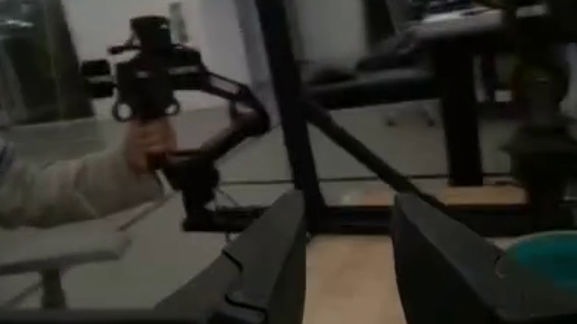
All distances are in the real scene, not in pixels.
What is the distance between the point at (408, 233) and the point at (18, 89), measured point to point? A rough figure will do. 664 centimetres
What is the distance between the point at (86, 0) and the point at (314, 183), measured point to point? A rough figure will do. 572 centimetres
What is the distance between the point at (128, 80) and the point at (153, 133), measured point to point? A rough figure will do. 10 centimetres
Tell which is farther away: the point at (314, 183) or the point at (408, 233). the point at (314, 183)
